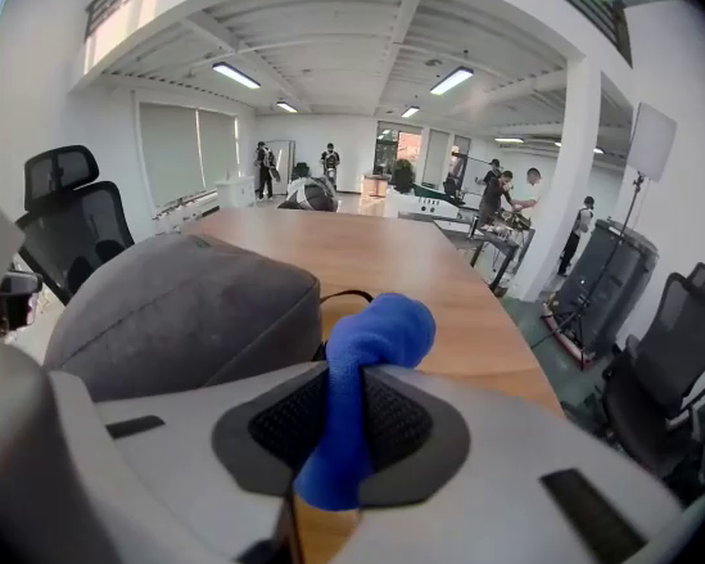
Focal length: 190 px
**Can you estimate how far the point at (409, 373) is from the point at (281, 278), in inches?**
Going straight from the point at (281, 278) to the point at (409, 373) covers 5.0 in.

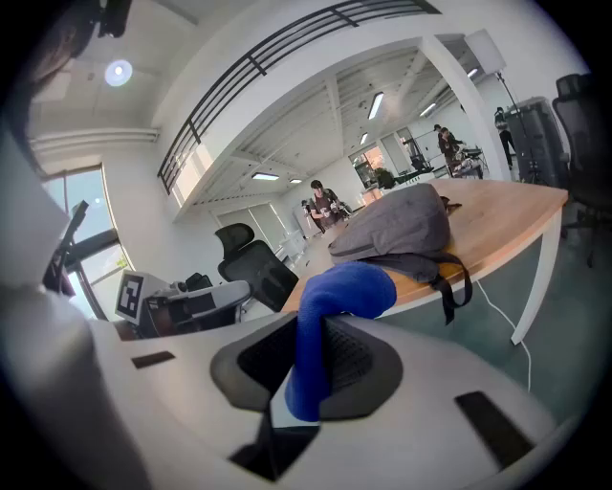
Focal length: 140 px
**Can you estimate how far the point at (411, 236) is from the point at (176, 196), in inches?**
Going straight from the point at (176, 196) to the point at (411, 236) covers 141.2 in.

